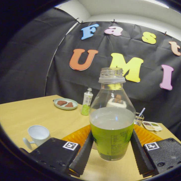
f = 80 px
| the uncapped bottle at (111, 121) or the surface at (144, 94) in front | uncapped bottle at (111, 121) |
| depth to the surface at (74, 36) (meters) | 0.885 |
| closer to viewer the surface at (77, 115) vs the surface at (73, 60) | surface at (77, 115) |
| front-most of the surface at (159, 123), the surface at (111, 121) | surface at (111, 121) |
